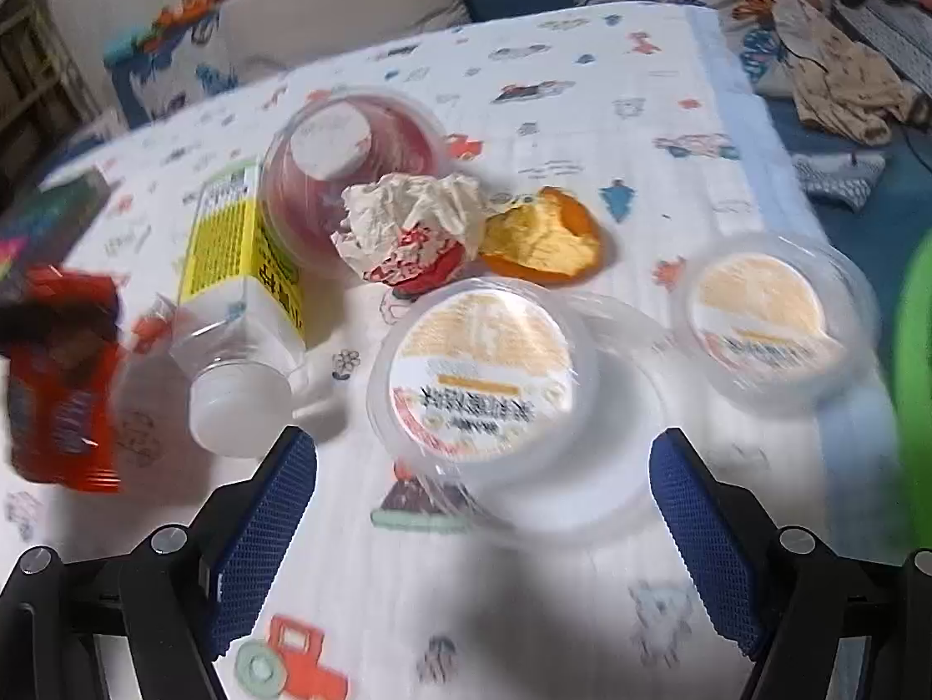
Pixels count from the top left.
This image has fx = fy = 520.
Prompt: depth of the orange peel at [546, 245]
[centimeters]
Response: 21

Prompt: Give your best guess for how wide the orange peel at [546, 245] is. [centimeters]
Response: 5

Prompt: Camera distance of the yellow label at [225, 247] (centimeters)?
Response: 20

